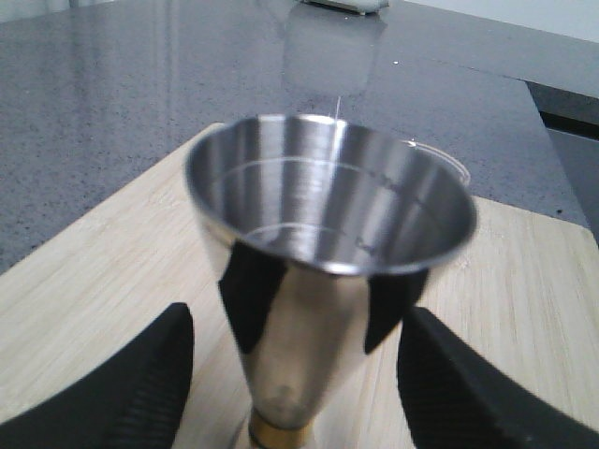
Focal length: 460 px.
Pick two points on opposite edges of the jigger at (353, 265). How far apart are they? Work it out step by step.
Actual size ≈ 4.0 cm
Endpoints: (220, 294), (467, 242)
Size in the image = √((467 − 220)² + (294 − 242)²) = 252 px
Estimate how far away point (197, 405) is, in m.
0.165
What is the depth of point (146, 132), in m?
0.371
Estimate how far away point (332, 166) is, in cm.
9.9
